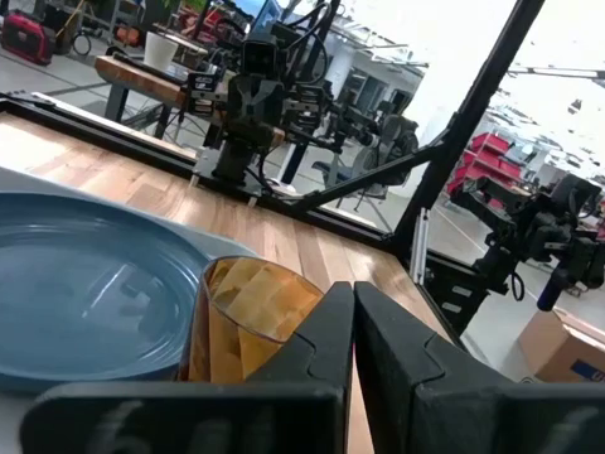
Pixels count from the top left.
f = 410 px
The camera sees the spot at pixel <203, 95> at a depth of 56.8 centimetres.
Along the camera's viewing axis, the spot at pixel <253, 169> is 77.1 centimetres out.
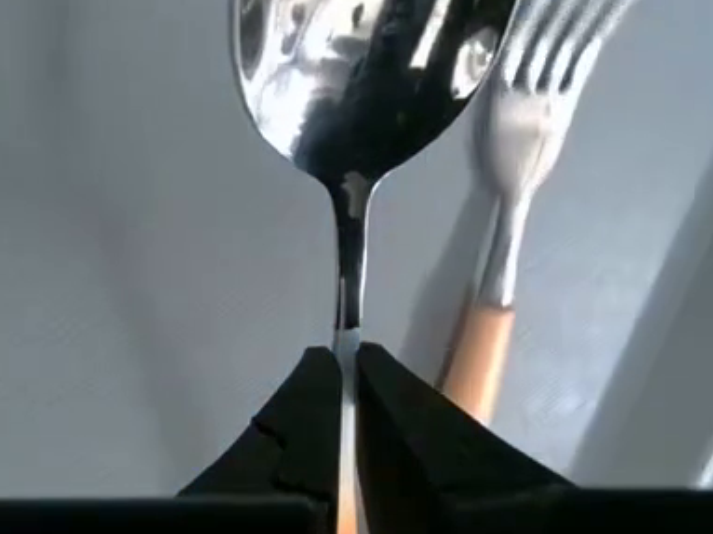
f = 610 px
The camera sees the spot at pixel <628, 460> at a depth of 19.9 centimetres.
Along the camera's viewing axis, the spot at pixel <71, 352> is 11.5 centimetres out.
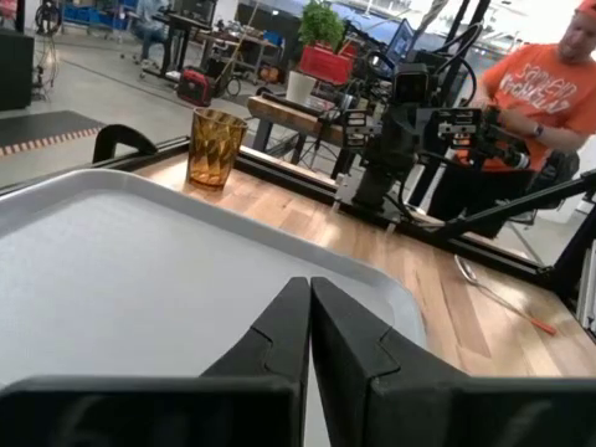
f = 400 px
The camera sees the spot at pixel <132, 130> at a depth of 64.7 centimetres.
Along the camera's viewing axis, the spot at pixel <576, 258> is 72.0 centimetres out.
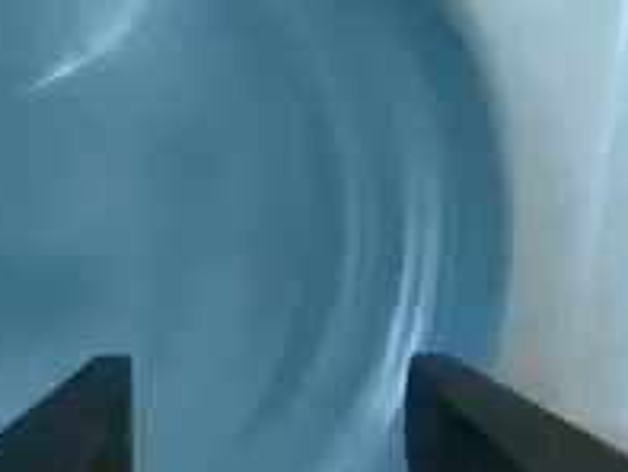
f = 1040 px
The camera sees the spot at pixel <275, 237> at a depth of 30.4 centimetres.
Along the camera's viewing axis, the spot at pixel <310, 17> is 30.6 centimetres out.
